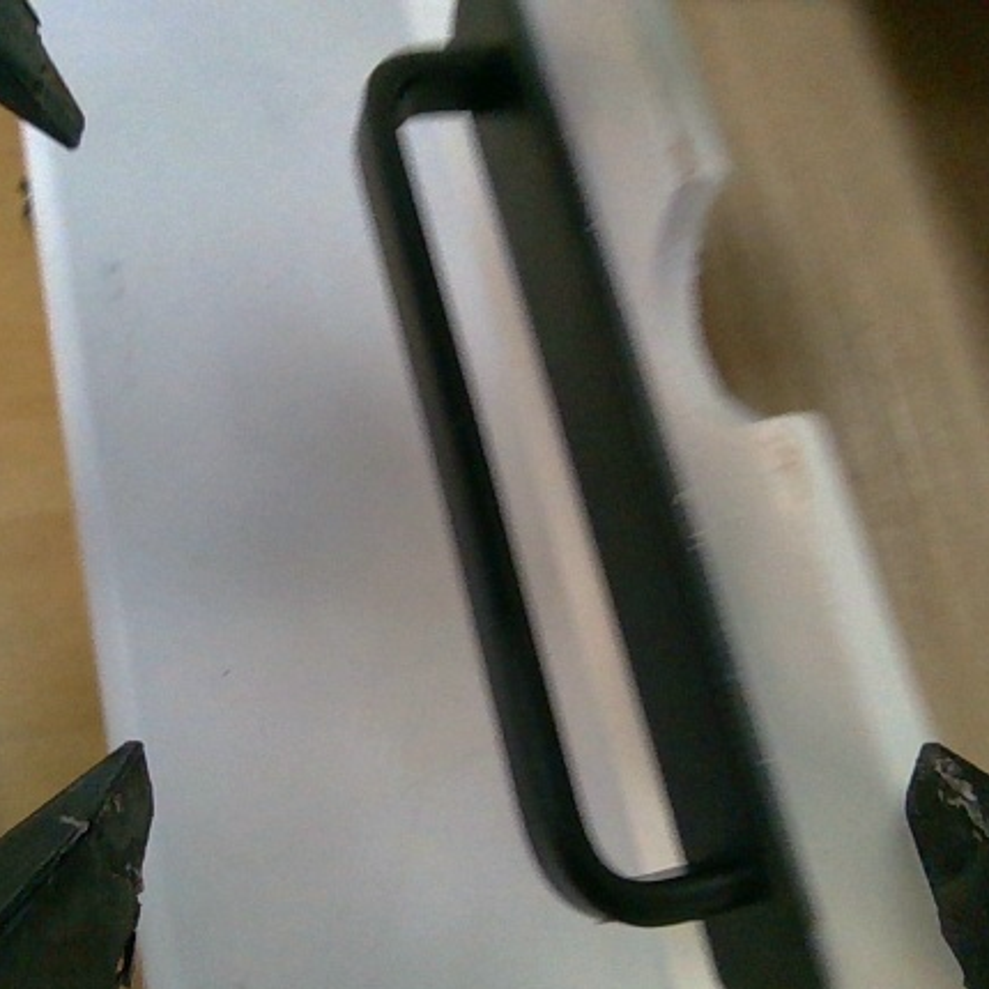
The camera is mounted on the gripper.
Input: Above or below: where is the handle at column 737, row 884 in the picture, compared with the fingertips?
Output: below
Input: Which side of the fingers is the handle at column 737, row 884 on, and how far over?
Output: 3.9 centimetres right
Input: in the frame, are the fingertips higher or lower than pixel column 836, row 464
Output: lower
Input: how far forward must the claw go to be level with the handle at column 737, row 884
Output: 2.3 centimetres
